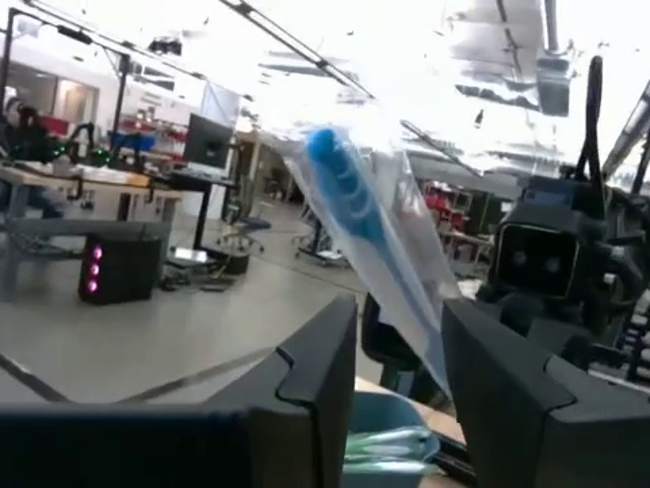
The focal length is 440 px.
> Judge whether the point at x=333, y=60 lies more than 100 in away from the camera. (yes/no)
Yes
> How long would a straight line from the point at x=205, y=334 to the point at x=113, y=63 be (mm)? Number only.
3612
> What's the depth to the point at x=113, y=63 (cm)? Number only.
507.5
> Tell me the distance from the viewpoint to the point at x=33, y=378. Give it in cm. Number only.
219.9
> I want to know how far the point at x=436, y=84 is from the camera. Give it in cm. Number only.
499.3
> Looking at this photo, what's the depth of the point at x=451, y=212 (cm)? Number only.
519.2
